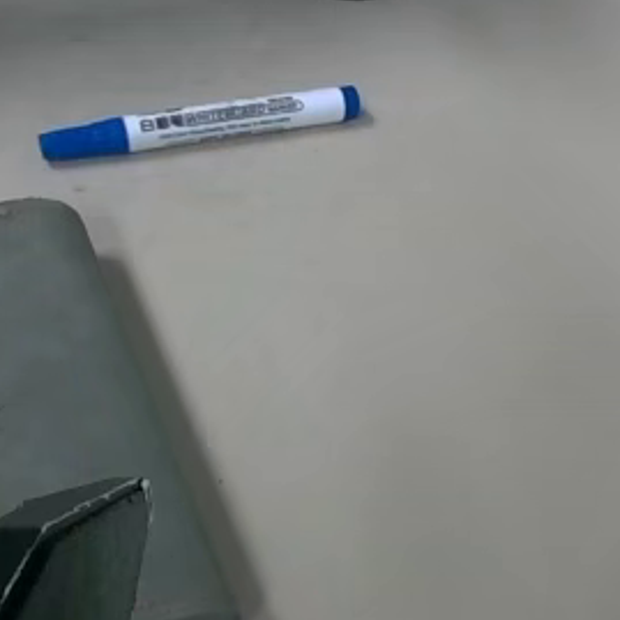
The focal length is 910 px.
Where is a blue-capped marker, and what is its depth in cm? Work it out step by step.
Position in the image: (174, 127)
Endpoints: (40, 146), (359, 101)
Span in the image = √((359 − 40)² + (146 − 101)²) = 322 px
True span ≈ 11.5 cm
Distance = focal length × true span / span in the image = 910 × 11.5 / 322 = 32.5 cm
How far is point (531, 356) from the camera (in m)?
0.286
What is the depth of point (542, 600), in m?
0.237
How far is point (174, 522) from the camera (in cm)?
21.6
